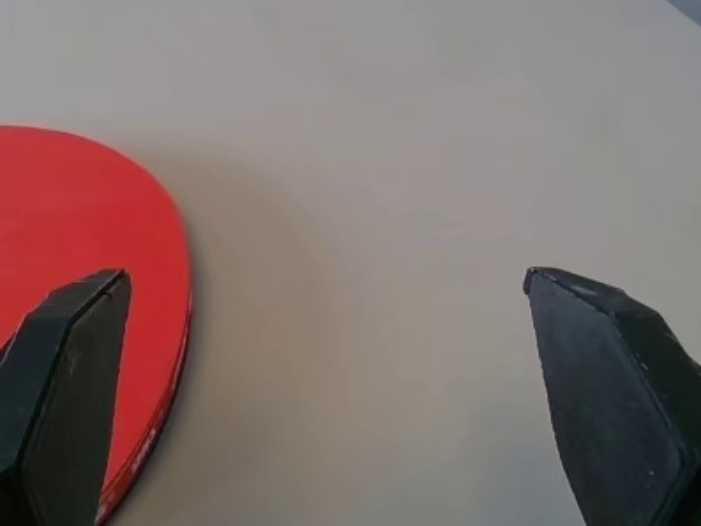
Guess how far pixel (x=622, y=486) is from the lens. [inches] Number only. 3.7
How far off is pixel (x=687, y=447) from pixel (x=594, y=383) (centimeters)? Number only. 2.3
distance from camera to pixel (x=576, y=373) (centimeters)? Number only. 11.1
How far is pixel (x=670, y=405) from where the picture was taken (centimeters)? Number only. 8.7
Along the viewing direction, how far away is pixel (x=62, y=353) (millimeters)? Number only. 86
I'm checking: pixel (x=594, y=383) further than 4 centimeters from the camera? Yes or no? Yes.
